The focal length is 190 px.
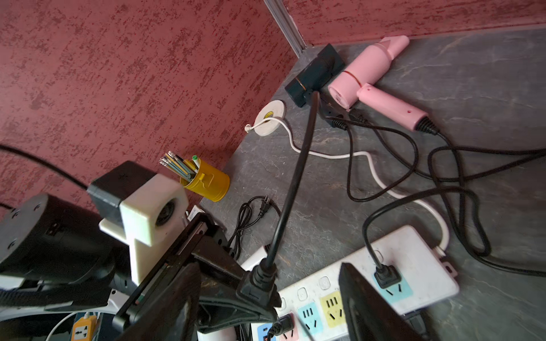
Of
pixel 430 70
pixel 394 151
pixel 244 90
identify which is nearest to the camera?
pixel 394 151

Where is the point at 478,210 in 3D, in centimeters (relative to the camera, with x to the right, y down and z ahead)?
(26.6, 5.2, 24.4)

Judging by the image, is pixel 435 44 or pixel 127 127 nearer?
pixel 435 44

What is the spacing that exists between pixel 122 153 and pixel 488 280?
0.773m

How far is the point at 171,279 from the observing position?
14.7cm

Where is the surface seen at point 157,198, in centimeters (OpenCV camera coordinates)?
(-6.7, 1.7, 11.5)

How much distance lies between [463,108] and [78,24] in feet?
2.543

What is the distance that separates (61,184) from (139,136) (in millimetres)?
222

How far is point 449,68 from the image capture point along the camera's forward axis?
0.342m

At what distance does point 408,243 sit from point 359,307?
0.754 feet

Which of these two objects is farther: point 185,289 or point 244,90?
point 244,90

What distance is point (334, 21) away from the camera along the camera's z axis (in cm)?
55.0

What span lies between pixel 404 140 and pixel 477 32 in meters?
0.223

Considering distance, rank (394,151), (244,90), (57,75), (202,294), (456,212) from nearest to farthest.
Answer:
(202,294) → (456,212) → (394,151) → (57,75) → (244,90)

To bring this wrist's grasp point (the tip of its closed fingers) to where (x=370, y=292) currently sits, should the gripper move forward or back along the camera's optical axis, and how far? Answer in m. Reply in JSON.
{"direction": "back", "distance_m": 0.023}

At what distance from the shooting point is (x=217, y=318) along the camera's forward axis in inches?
6.41

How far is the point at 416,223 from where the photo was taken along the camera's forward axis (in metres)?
0.277

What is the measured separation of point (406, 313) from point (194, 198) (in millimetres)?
675

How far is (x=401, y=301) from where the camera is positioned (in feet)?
0.757

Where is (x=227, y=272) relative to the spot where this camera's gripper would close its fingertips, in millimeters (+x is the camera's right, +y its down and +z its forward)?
(-34, 28, 58)

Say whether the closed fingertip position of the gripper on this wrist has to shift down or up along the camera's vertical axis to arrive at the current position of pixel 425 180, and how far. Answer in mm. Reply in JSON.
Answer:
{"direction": "up", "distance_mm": 32}

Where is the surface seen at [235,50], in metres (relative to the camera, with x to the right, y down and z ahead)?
(-0.111, -0.353, 0.622)

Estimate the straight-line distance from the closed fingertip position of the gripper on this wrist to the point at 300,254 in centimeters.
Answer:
29.6

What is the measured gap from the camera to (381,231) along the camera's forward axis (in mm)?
300

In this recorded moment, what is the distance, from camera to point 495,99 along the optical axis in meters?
0.283

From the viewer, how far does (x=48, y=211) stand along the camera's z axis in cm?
14.7
